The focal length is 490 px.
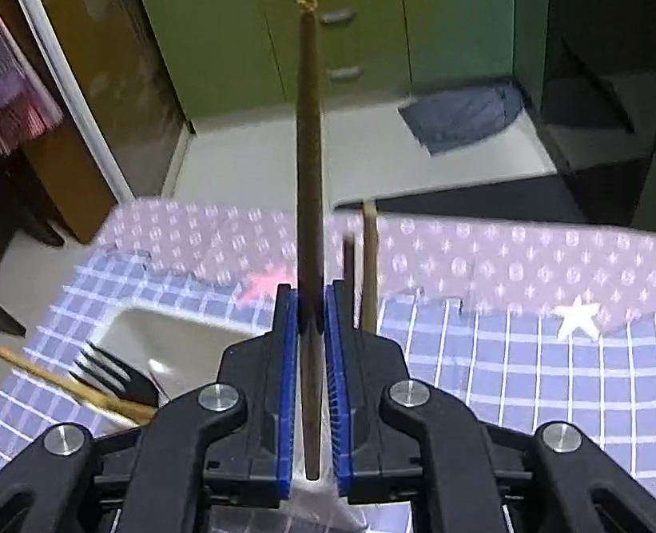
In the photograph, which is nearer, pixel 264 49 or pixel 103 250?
pixel 103 250

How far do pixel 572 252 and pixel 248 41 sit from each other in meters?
1.47

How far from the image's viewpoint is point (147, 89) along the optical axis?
1525mm

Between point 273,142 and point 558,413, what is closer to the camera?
point 558,413

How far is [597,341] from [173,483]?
373mm

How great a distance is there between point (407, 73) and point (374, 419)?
1.79 metres

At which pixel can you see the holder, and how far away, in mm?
(163, 343), 255 mm

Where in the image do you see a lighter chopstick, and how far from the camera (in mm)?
[81,390], 217 mm

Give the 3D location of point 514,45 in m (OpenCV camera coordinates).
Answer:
(0.700, -0.783, 1.590)

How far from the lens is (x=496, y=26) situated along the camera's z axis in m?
1.53

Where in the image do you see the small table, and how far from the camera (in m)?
[586,374], 0.338 m

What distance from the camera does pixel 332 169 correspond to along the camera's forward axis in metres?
1.65

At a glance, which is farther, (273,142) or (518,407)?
(273,142)

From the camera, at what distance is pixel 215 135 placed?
1878 millimetres

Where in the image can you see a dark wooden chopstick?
[308, 151]

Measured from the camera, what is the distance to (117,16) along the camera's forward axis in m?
1.29

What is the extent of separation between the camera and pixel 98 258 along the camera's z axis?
0.50m

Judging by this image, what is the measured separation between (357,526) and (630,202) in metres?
1.06

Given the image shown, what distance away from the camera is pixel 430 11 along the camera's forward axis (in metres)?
1.48

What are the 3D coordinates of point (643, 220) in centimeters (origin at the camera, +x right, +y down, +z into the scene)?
(72.8, -7.4, 96.7)

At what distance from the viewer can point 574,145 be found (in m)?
1.30
